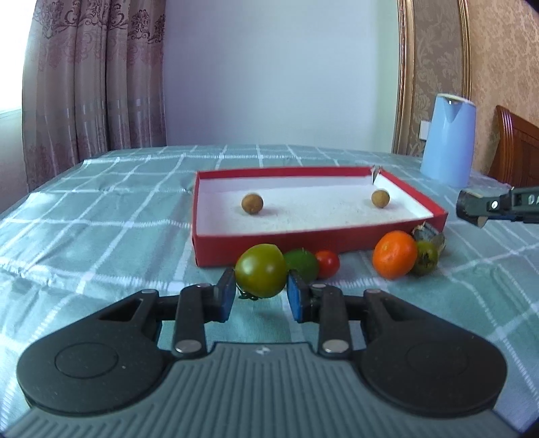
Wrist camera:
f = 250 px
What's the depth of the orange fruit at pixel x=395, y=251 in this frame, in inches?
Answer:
7.8 in
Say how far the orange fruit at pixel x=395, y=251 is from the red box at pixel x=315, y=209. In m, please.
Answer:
0.150 m
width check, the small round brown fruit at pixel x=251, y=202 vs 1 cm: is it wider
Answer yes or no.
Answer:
yes
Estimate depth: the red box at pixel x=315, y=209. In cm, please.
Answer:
33.6 cm
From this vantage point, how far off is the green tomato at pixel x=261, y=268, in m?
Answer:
0.142 m
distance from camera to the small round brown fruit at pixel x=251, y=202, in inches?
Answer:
12.0 in
